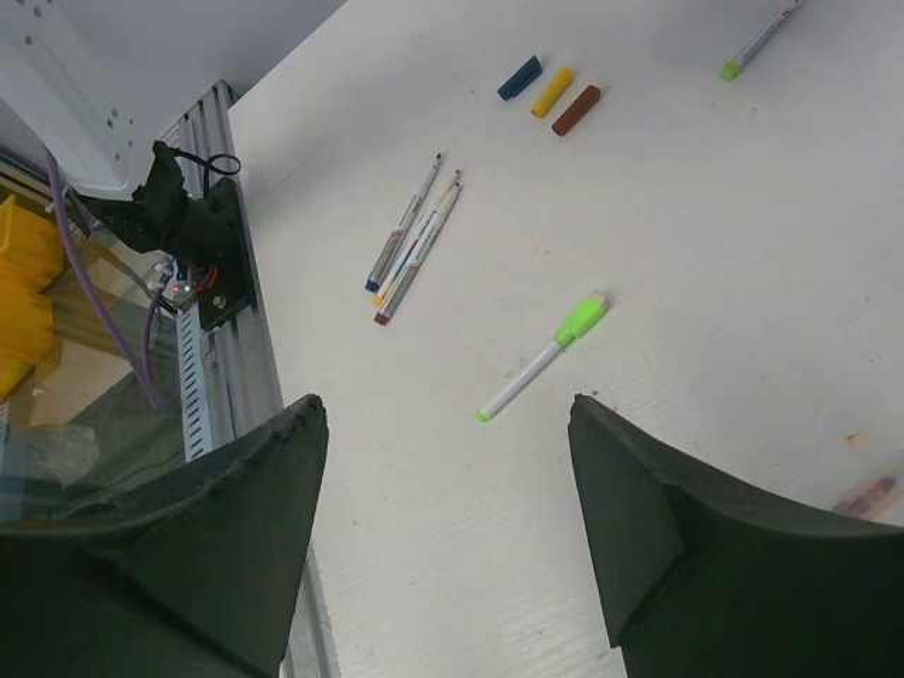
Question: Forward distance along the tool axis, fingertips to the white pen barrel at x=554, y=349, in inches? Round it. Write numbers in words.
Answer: five inches

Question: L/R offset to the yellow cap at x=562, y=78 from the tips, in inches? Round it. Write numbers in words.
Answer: three inches to the right

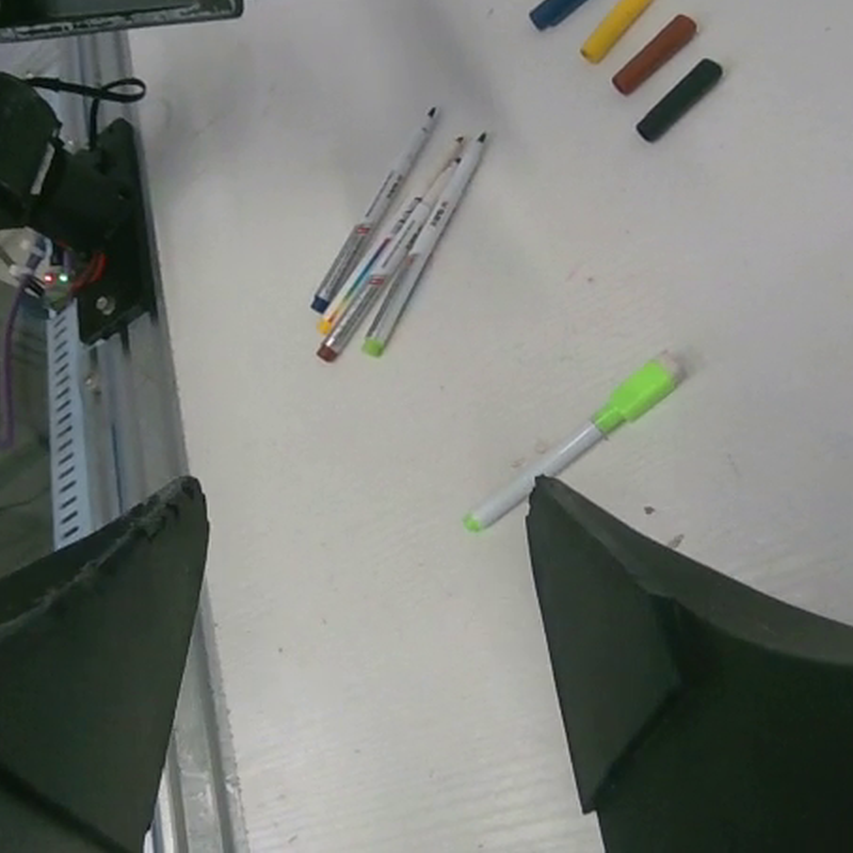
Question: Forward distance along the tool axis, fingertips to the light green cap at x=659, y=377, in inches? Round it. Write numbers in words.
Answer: five inches

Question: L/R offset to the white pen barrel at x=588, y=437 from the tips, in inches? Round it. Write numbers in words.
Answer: four inches to the right

